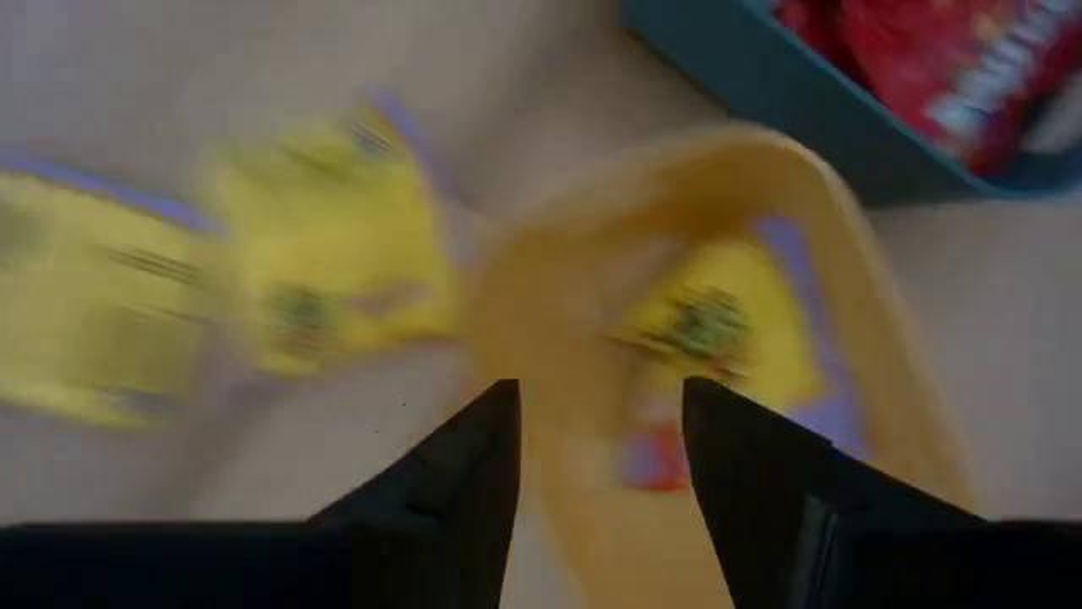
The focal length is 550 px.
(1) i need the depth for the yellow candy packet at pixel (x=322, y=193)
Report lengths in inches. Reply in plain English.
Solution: Its depth is about 6.8 inches.
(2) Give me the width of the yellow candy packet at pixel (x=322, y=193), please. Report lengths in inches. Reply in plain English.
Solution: My estimate is 2.5 inches.
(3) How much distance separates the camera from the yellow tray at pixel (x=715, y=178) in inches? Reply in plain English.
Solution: I'd say 5.7 inches.
